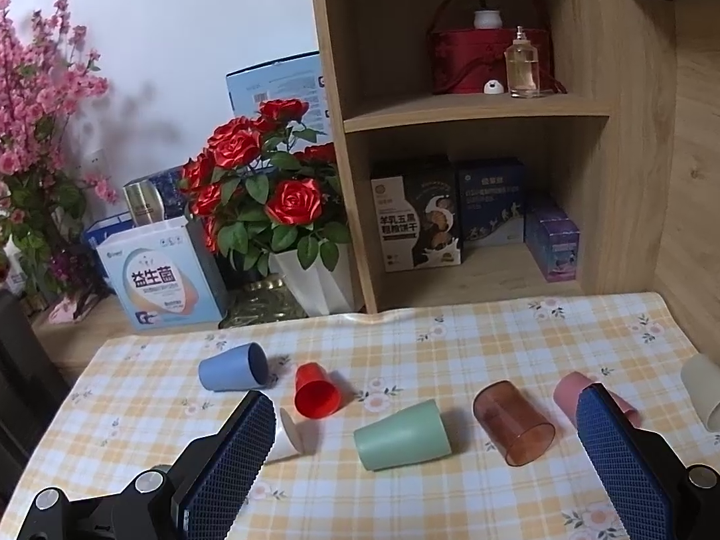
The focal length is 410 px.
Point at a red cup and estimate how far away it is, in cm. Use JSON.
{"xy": [319, 398], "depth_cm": 56.8}
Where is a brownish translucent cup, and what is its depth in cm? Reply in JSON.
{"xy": [519, 432], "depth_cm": 42.7}
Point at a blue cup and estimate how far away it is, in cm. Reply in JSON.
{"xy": [242, 368], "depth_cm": 57.2}
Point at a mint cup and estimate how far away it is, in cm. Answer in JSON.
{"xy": [412, 434], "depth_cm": 44.9}
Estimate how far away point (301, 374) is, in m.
0.56
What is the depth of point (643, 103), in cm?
54.0
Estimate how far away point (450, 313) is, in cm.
73.0
